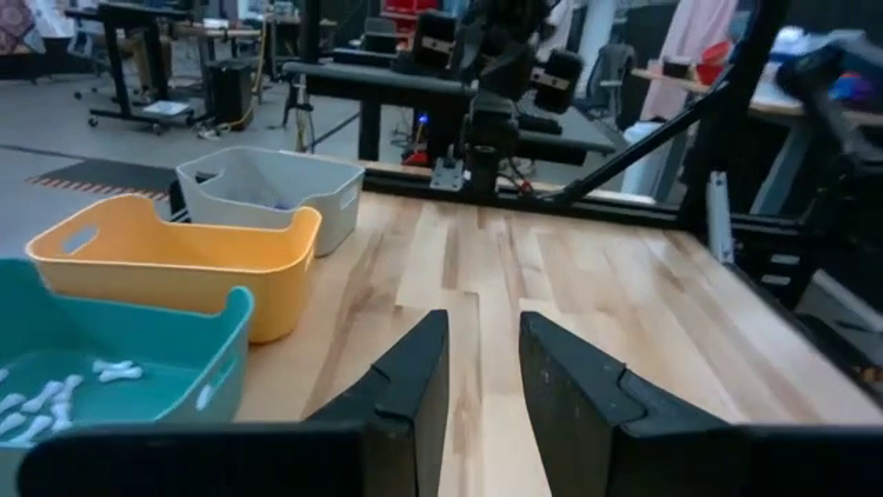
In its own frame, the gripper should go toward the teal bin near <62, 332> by 11.7 inches to the left and 4.5 inches down.
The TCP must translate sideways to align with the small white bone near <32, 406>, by 11.0 inches to the left.
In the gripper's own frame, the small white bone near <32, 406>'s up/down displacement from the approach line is 5.4 inches down.
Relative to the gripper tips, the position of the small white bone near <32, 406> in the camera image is lower.
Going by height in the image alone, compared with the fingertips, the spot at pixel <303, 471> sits lower.
